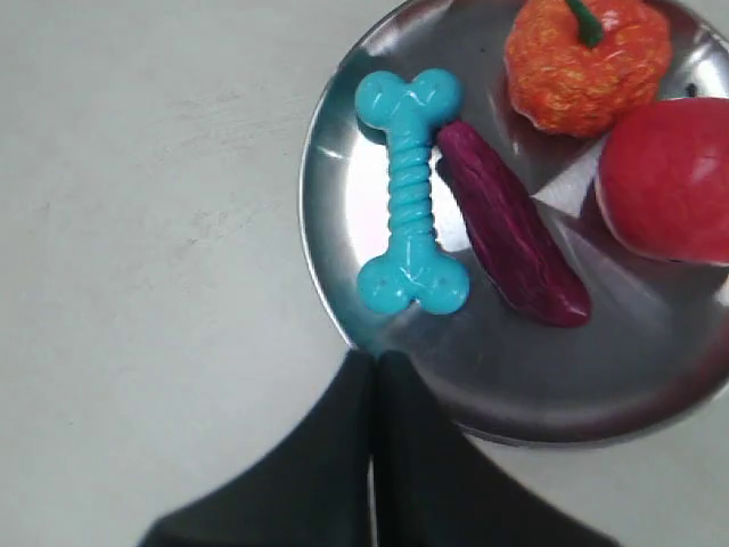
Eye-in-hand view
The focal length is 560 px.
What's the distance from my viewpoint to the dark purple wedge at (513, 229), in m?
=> 0.281
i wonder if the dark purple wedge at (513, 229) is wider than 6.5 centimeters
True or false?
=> False
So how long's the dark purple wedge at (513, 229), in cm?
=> 11.9
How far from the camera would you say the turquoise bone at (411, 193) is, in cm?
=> 29.7
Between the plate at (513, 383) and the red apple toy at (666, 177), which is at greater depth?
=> plate
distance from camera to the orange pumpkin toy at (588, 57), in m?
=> 0.274
